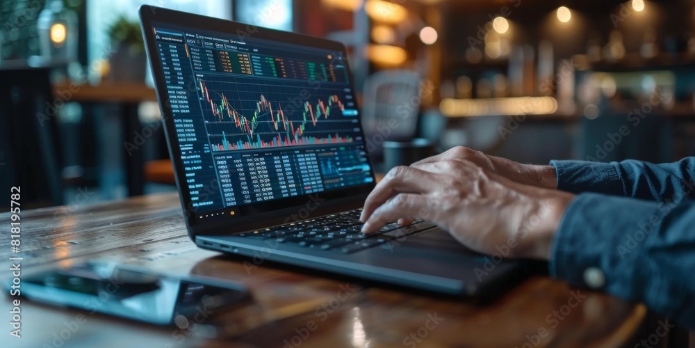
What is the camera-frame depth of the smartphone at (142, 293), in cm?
39.2
